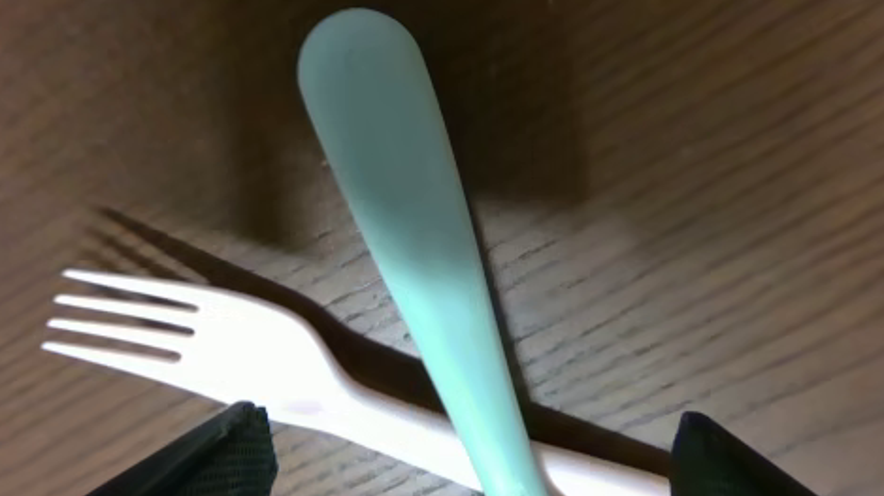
| left/right shift for the green spoon located at (362, 70) | 18 millimetres left |
| the green spoon located at (362, 70) vertical offset from gripper line, gripper frame | 53 millimetres up |
